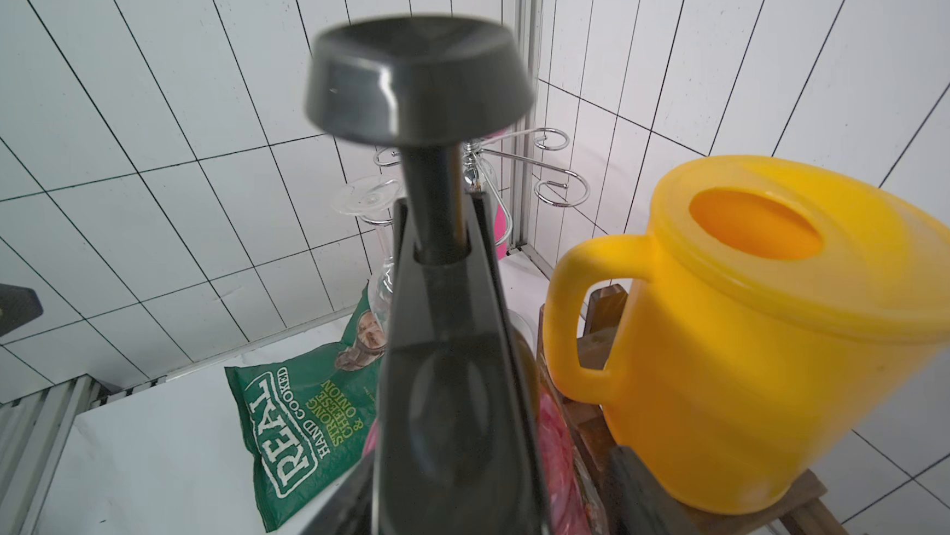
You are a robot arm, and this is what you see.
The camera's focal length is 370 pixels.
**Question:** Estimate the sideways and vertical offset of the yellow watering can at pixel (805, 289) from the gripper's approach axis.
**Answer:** right by 8.3 cm, up by 3.5 cm

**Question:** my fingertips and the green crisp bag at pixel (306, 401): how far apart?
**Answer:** 43.6 cm

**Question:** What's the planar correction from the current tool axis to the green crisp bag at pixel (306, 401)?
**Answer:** left by 23.8 cm, down by 25.6 cm

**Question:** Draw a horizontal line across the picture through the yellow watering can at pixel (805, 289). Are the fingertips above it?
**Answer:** no

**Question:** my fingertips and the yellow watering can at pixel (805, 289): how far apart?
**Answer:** 9.4 cm

